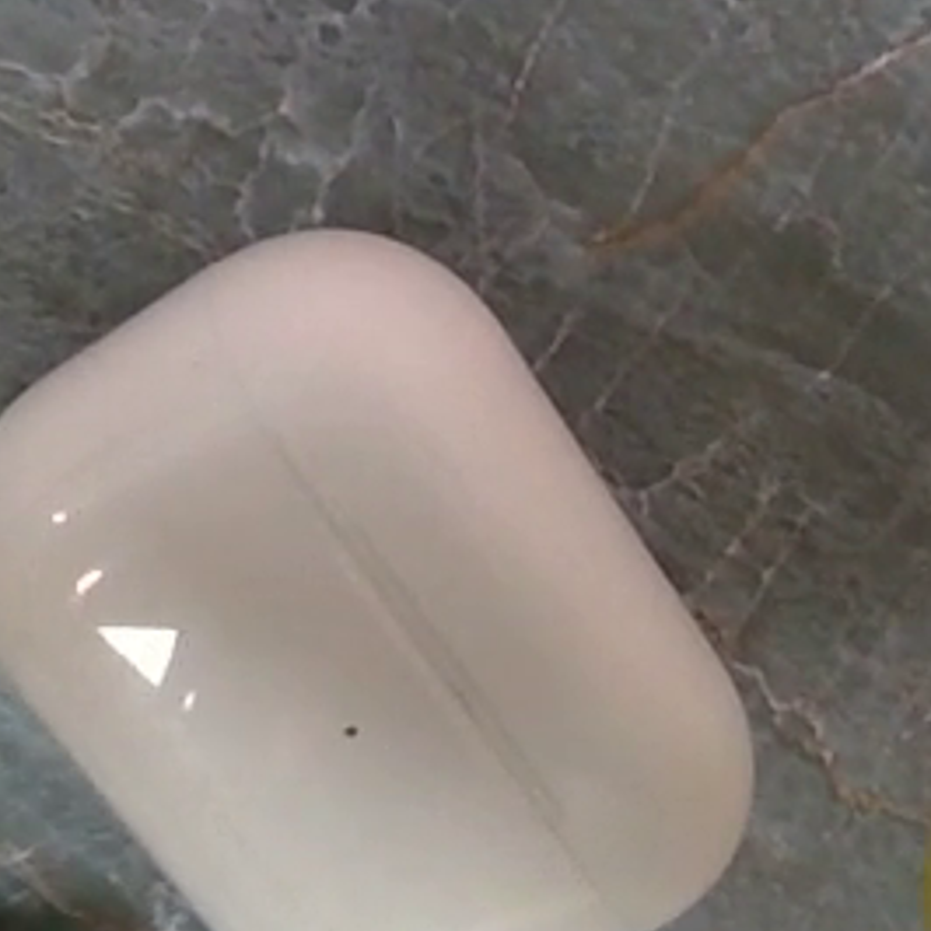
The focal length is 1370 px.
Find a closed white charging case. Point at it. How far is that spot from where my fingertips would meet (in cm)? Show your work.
Where the fingertips would meet: at (292, 821), depth ≈ 9.3 cm
Closed white charging case: at (344, 635), depth ≈ 9.1 cm
Forward = object depth - fingertip depth = 9.1 - 9.3 = -0.2 cm
Right of the fingertips ≈ 0.3 cm
Down from the fingertips ≈ -1.3 cm
Straight-line distance = sqrt(forward^2 + right^2 + down^2) = sqrt((-0.2)^2 + 0.3^2 + (-1.3)^2) = 1.3 cm
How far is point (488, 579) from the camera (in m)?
0.090
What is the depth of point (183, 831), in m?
0.099
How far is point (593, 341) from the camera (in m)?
0.107
